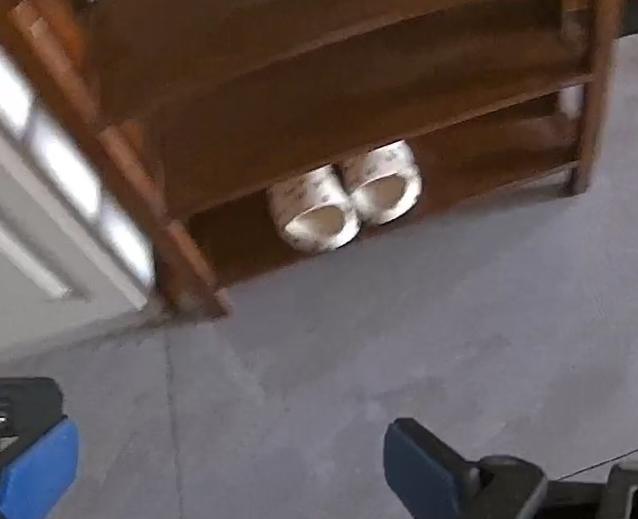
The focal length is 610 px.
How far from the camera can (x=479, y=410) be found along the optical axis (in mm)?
828

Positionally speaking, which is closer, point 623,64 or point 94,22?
point 94,22

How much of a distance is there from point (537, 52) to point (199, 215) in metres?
0.591

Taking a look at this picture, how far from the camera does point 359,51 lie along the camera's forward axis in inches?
32.96

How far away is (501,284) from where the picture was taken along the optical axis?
91.8cm

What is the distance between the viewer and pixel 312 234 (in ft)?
2.937

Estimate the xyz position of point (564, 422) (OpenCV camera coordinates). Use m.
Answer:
(0.348, 0.222, 0.789)

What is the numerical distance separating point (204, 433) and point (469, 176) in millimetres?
566

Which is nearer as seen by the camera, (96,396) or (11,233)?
(11,233)

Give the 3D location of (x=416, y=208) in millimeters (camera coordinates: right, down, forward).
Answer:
(152, -79, 950)

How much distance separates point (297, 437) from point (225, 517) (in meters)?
0.159

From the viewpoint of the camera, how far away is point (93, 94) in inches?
25.54

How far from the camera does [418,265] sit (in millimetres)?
966

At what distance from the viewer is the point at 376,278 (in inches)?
38.30

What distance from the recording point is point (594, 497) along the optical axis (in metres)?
0.083

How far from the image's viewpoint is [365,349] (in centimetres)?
91.7

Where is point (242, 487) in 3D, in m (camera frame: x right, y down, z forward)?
(-0.107, 0.331, 0.846)

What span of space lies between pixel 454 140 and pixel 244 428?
0.556m

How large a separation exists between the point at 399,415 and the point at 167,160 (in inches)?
18.94

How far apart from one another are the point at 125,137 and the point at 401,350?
49.4 centimetres
